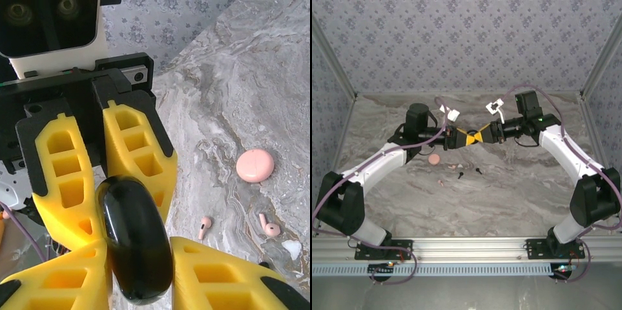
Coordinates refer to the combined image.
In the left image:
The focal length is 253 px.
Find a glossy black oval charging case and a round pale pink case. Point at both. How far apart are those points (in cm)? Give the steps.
Glossy black oval charging case: pixel (130, 219), depth ≈ 8.1 cm
Round pale pink case: pixel (254, 165), depth ≈ 34.2 cm
Difference across the image ≈ 16.3 cm
Depth difference = 34.2 - 8.1 = 26.1 cm
Distance = √(difference across the image² + depth difference²) = √(16.3² + 26.1²) = 30.8 cm
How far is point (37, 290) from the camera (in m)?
0.060
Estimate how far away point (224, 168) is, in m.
0.395
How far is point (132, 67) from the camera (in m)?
0.150
